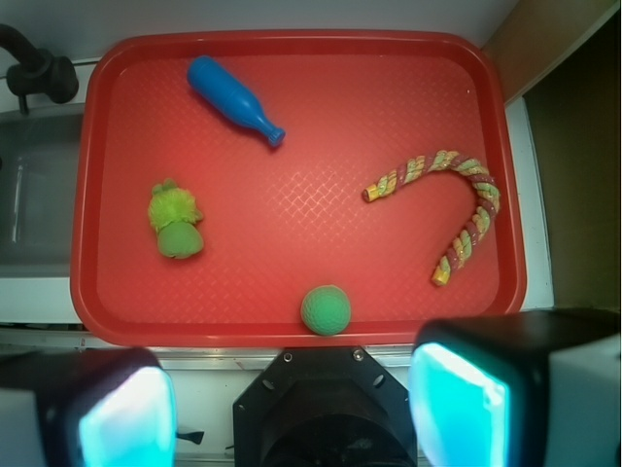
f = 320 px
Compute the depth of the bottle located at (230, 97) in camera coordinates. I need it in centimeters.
The bottle located at (230, 97) has a depth from the camera of 28.1 cm.
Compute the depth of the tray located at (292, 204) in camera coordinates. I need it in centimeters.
The tray located at (292, 204) has a depth from the camera of 29.0 cm.
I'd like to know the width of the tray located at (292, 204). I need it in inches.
The tray located at (292, 204) has a width of 15.6 in.
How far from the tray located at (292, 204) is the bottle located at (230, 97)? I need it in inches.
The tray located at (292, 204) lies at a distance from the bottle located at (230, 97) of about 4.3 in.
